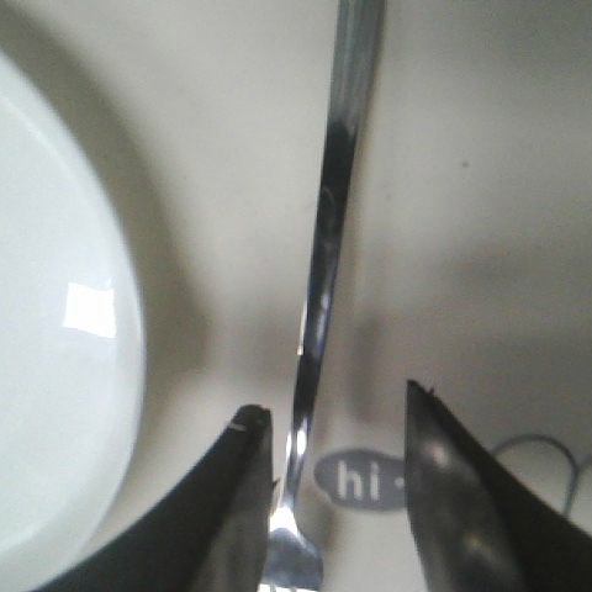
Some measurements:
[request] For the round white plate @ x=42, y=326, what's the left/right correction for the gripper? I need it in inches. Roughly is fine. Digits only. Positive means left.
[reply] 3
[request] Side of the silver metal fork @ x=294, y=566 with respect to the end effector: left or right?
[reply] left
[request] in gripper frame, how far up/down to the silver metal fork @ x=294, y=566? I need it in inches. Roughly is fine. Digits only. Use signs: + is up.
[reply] -2
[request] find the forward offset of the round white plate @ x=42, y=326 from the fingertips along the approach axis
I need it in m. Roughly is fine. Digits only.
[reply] 0.05
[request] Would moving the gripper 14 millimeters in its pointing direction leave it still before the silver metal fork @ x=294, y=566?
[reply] Yes.
